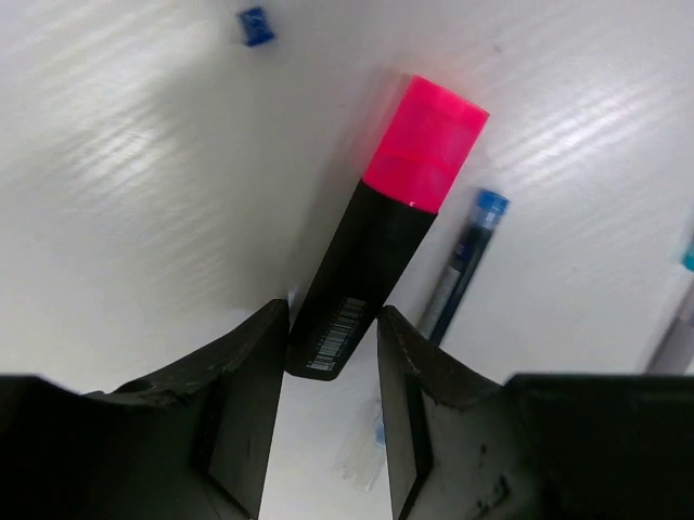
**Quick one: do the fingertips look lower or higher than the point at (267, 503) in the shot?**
Higher.

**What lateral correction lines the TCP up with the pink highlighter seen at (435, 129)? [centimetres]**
3.0 centimeters right.

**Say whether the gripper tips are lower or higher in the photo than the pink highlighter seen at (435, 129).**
Lower.

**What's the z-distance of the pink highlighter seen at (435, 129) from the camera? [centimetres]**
11.5 centimeters.

